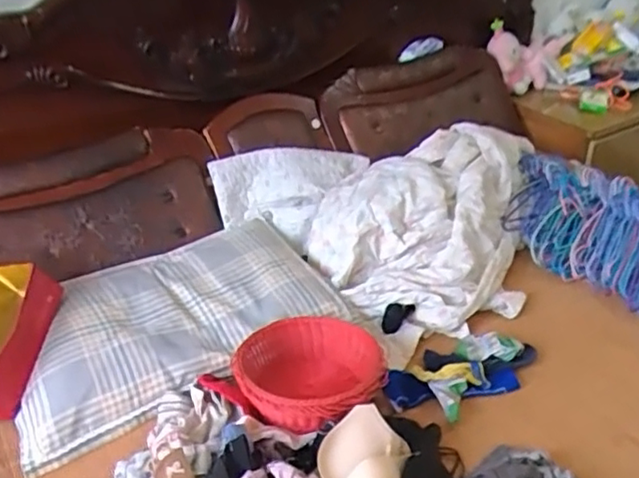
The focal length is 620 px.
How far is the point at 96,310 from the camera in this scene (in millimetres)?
1251

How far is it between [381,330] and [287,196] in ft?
1.436

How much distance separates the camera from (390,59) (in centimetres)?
193.7

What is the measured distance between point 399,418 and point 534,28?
160.8cm

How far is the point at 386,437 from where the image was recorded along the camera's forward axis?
3.270 ft

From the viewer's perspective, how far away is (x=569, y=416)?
1.139 meters

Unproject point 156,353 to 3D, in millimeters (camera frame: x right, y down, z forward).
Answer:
(-318, 223, 1201)

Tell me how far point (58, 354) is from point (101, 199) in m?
0.431

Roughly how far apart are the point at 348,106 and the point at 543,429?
1001 millimetres

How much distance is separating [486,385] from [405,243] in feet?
1.245

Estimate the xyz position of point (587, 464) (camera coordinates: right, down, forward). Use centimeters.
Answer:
(45.5, 38.4, 104.8)

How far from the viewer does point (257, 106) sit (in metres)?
1.668

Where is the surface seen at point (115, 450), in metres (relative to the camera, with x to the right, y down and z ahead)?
(-0.369, 0.382, 1.115)

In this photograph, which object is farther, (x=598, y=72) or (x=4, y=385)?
(x=598, y=72)

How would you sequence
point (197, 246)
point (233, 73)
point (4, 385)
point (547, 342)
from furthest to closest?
point (233, 73) → point (197, 246) → point (547, 342) → point (4, 385)

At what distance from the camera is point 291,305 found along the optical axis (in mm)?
1332

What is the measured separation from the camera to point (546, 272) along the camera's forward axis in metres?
1.454

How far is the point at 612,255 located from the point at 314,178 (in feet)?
2.413

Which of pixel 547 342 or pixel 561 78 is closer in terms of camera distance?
pixel 547 342

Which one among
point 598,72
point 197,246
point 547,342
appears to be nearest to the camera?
point 547,342

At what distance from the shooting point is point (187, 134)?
1591mm

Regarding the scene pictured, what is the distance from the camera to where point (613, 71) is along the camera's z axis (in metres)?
2.067

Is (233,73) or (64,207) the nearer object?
(64,207)
